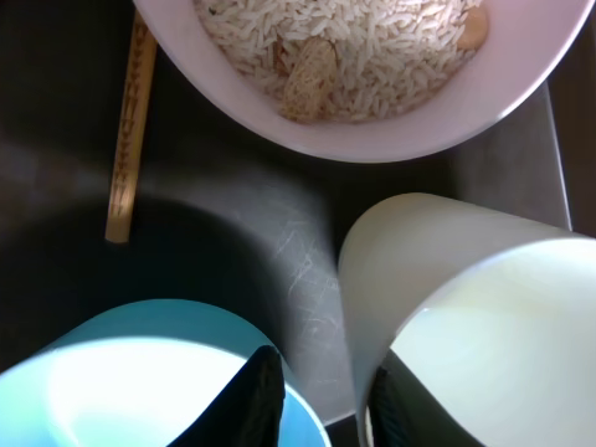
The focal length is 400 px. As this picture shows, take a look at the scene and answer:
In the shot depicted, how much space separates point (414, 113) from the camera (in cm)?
12.2

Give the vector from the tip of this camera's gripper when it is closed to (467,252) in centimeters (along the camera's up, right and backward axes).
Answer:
(2.8, 2.9, 1.7)

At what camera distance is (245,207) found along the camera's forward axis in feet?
0.497

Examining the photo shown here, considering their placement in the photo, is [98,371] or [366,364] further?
[98,371]

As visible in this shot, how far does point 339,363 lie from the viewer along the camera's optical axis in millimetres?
176

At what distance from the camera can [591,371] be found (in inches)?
3.89

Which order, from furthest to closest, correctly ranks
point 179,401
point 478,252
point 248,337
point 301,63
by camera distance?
point 179,401 > point 248,337 > point 301,63 > point 478,252

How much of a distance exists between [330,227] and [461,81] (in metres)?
0.069

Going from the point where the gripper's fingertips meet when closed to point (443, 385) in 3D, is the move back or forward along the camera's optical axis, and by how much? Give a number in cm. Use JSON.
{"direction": "forward", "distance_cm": 3.3}

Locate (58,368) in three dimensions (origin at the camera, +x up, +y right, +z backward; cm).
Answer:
(-5.2, -8.6, -14.9)

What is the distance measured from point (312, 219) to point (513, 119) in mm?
88

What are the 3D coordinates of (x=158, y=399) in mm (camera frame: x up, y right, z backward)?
(-71, -56, -166)

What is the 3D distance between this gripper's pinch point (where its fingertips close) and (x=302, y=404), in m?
0.037

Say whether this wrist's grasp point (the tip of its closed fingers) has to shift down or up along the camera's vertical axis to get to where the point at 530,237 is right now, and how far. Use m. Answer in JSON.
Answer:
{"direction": "up", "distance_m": 0.031}

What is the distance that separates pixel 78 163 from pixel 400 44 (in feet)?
0.371

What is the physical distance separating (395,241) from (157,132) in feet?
0.293

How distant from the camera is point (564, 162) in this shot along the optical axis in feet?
0.521

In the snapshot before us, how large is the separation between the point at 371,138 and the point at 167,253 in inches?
3.45

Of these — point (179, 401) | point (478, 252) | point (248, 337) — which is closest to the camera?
point (478, 252)

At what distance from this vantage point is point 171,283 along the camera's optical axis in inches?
6.17

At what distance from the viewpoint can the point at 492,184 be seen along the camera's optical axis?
6.29 inches

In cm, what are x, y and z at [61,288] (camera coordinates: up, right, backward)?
(-2.4, -8.7, -15.3)

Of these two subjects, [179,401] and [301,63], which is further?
[179,401]

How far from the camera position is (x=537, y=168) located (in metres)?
0.159

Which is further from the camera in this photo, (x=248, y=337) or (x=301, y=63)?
(x=248, y=337)

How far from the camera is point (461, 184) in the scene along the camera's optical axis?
15.9 centimetres

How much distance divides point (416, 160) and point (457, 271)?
8.8cm
